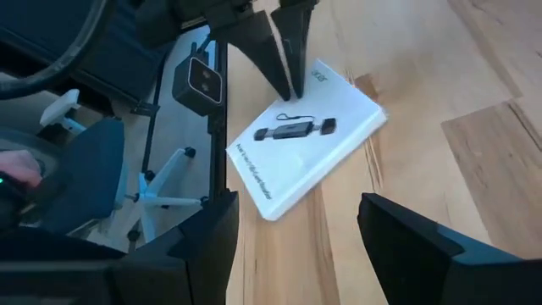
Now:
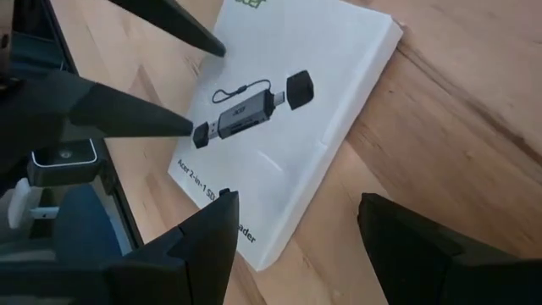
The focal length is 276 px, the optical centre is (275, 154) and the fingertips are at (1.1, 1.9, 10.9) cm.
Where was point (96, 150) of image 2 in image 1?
[221, 97]
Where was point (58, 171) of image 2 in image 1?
[195, 96]
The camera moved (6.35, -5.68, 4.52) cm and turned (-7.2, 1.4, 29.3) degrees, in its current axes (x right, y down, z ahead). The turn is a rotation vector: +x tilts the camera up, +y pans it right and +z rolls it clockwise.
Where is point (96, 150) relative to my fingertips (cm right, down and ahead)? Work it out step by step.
In image 1: (221, 97)
Lens distortion: small
Corrected for the turn = (221, 97) rotated by (7.2, -1.4, -29.3) degrees = (182, 98)
Disparity in x = 182 − 96 = 86 px
Pixels from centre = 182 − 275 = -93 px
Depth = (focal length × move right − pixels from centre × move ahead) / disparity = (276 × 6.35 − (-93) × 4.52) / 86 = (1752.6 − (-420.36)) / 86 = 2172.96 / 86 = 25.3 cm
Right of the camera ≈ -16.7 cm
Down from the camera ≈ -0.4 cm
Offset = (right, down, depth) − fingertips = (-16.7, -0.4, 25.3) − (1.1, 1.9, 10.9) = (-17.8, -2.3, 14.4) cm
Would the fingertips close on that exact spot? no
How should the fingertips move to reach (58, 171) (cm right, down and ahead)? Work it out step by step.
In image 1: (195, 96)
Lens distortion: small
Corrected for the turn = (195, 96) rotated by (7.2, -1.4, -29.3) degrees = (158, 110)
Disparity in x = 158 − 58 = 100 px
Pixels from centre = 158 − 275 = -117 px
Depth = (focal length × move right − pixels from centre × move ahead) / disparity = (276 × 6.35 − (-117) × 4.52) / 100 = (1752.6 − (-528.84)) / 100 = 2281.44 / 100 = 22.8 cm
Right of the camera ≈ -18.2 cm
Down from the camera ≈ 1.4 cm
Offset = (right, down, depth) − fingertips = (-18.2, 1.4, 22.8) − (1.1, 1.9, 10.9) = (-19.3, -0.5, 11.9) cm
Would the fingertips close on that exact spot? no
